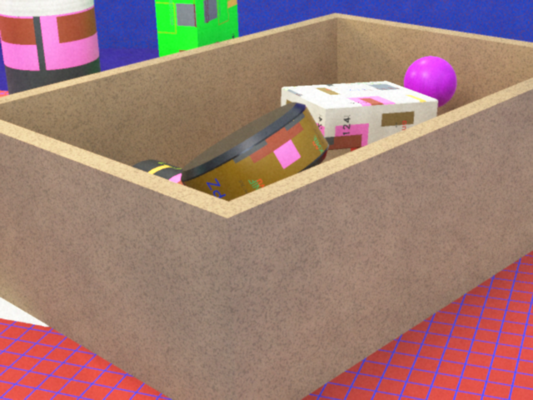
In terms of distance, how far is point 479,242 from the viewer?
0.590 m

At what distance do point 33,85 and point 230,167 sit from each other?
28.9 centimetres

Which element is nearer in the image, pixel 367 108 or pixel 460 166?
pixel 460 166

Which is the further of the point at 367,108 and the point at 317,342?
the point at 367,108

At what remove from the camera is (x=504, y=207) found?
0.603 metres

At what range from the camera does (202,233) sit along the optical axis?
43.3 cm

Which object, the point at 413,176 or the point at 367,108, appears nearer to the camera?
the point at 413,176

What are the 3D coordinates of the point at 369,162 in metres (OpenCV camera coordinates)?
(0.053, -0.019, 0.484)

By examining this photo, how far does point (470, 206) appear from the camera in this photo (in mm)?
571

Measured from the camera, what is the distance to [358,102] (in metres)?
0.606

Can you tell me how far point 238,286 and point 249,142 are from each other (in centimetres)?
10.0

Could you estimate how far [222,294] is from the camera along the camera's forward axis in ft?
1.431

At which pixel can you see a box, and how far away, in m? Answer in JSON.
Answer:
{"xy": [361, 110], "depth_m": 0.599}

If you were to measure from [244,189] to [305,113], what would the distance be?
5.8 centimetres

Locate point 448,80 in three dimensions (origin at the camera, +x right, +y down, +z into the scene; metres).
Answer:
(0.136, -0.089, 0.695)

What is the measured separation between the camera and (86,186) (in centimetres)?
49.3

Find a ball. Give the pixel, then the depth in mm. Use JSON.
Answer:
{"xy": [431, 79], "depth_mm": 692}

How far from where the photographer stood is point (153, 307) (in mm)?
482
